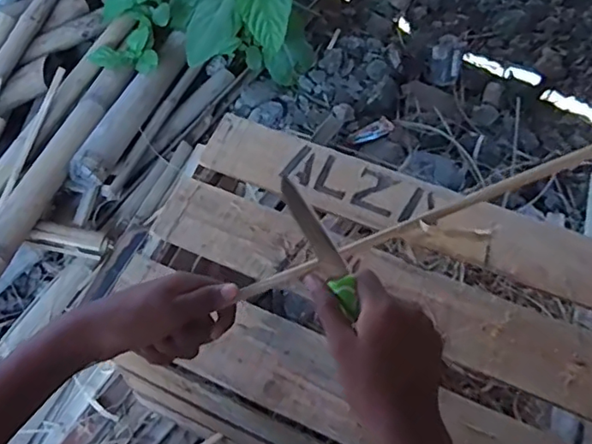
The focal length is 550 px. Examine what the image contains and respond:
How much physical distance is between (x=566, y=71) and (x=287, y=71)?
71.9 cm

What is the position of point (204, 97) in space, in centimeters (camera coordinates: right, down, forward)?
(-21.9, -29.6, 127.8)

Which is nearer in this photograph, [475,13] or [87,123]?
[87,123]

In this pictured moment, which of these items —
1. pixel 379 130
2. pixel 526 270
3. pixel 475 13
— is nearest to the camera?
pixel 526 270

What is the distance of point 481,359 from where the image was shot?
0.613 meters

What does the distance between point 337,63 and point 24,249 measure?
35.17 inches

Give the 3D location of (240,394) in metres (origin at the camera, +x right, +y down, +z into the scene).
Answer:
(-0.060, 0.179, 0.588)

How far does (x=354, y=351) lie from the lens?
42.2 centimetres

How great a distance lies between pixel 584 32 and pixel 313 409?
136.9cm

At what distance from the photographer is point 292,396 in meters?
0.582

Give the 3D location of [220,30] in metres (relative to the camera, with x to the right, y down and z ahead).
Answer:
(-0.162, -0.411, 1.141)

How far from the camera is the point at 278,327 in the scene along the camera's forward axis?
61.8 centimetres

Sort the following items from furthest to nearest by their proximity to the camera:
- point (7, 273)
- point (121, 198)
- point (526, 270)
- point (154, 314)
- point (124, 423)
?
point (121, 198) > point (7, 273) > point (124, 423) > point (526, 270) > point (154, 314)

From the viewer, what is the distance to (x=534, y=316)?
0.647 metres

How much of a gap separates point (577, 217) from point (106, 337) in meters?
1.092

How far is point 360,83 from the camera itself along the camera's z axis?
141.4 centimetres

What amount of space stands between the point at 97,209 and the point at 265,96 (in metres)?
0.507

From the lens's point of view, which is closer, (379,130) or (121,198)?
(121,198)

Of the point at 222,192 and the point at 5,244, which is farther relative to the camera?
the point at 5,244

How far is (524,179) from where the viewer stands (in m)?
0.440

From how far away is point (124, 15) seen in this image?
3.992ft

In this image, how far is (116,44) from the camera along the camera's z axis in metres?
1.234

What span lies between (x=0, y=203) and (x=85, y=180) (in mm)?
173
